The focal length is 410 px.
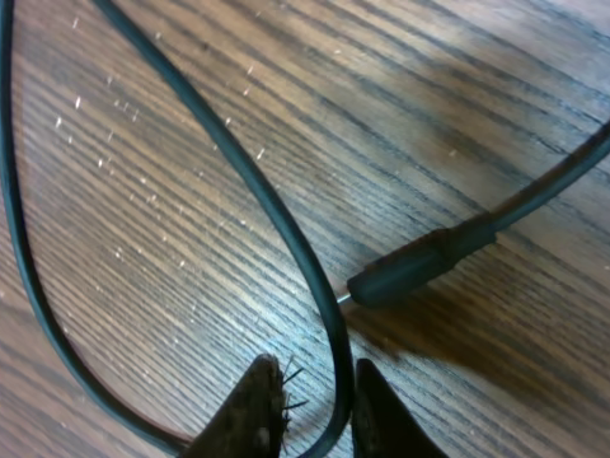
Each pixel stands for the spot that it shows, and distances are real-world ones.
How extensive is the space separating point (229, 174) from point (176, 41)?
0.129 ft

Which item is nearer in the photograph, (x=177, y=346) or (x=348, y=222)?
(x=348, y=222)

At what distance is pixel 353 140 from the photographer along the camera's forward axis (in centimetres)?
10.1

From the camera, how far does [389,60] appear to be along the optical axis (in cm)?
9.5

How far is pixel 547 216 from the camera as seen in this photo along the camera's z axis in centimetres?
8.9

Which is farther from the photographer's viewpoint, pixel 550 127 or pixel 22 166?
pixel 22 166

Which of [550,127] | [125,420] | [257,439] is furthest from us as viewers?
[125,420]

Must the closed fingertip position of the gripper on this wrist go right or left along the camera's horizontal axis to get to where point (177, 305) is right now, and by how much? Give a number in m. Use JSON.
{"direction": "left", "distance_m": 0.044}

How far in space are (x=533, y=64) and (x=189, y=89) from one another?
8.6 cm

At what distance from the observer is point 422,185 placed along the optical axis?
9.7 cm

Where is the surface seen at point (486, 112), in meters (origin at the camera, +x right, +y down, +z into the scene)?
(0.040, -0.026, 0.089)

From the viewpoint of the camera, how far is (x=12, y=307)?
0.528 feet

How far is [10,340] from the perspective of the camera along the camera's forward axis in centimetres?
16.5

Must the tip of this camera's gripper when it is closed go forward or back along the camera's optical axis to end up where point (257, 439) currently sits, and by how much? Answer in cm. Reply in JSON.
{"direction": "back", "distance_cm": 3.4}

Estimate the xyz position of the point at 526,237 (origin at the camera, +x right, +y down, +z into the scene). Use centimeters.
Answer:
(5.0, 0.2, 9.1)

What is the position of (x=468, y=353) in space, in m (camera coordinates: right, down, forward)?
(0.041, 0.031, 0.100)

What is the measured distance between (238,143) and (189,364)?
0.073 metres

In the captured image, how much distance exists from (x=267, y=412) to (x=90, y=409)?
0.119m

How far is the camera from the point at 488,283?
0.096 m

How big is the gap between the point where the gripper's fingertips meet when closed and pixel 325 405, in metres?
0.028

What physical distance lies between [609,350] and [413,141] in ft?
0.211

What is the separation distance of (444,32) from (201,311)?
10.1cm

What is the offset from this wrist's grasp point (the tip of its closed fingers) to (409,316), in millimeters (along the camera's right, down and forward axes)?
(23, -12, 9)

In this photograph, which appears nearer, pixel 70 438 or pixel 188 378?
pixel 188 378

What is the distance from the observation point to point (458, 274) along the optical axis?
98 millimetres

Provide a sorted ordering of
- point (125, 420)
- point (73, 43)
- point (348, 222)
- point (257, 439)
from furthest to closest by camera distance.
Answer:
point (125, 420)
point (73, 43)
point (348, 222)
point (257, 439)

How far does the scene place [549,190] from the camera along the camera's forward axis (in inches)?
3.42
